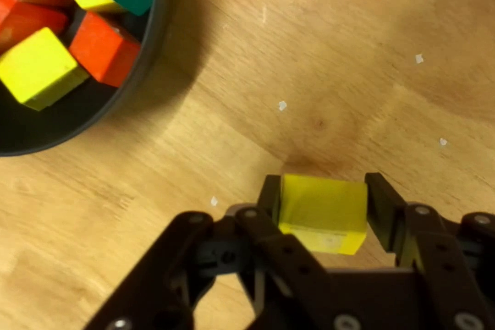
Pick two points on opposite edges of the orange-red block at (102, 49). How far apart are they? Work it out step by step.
Real size ≈ 2.8 cm
Endpoints: (89, 73), (115, 29)
Apparent size = √((115 - 89)² + (73 - 29)²) = 51 px
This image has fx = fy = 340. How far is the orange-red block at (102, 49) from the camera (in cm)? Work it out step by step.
Depth = focal length × real size / apparent size = 340 × 2.8 / 51 = 18.7 cm
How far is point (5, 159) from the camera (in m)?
0.23
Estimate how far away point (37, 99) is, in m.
0.19
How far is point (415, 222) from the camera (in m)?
0.12
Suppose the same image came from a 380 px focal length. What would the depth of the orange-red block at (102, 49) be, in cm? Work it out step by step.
Depth = focal length × real size / apparent size = 380 × 2.8 / 51 = 20.9 cm
